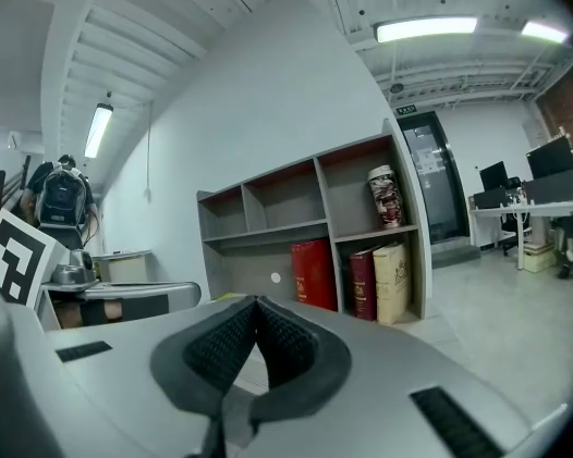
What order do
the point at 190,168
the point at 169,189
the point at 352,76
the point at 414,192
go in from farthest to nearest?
the point at 169,189
the point at 190,168
the point at 352,76
the point at 414,192

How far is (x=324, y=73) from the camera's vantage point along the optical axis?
0.582 m

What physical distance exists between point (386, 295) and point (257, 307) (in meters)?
0.462

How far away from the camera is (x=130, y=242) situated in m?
1.503

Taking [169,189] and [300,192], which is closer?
[300,192]

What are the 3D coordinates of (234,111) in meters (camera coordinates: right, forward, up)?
(-0.284, 0.783, 0.683)

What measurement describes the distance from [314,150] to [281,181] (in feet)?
0.620

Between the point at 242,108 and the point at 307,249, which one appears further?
the point at 242,108

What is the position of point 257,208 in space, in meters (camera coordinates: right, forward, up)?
(-0.124, 0.696, 0.089)

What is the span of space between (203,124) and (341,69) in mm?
897

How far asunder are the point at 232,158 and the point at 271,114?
0.309 m

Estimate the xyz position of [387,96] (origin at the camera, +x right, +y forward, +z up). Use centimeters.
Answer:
(165.3, 194.3, 199.5)

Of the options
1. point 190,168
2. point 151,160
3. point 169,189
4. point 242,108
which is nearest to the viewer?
point 242,108

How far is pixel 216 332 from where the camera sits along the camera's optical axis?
2.63 inches

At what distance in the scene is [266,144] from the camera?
0.722 m

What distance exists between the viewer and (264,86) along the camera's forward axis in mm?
700

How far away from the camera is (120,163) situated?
1.703m

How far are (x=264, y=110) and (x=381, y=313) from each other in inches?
38.50

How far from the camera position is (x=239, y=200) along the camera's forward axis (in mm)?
783

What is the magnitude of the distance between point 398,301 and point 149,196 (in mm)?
1882

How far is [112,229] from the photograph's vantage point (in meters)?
1.931

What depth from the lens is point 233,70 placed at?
0.771m

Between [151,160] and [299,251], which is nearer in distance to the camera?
[299,251]
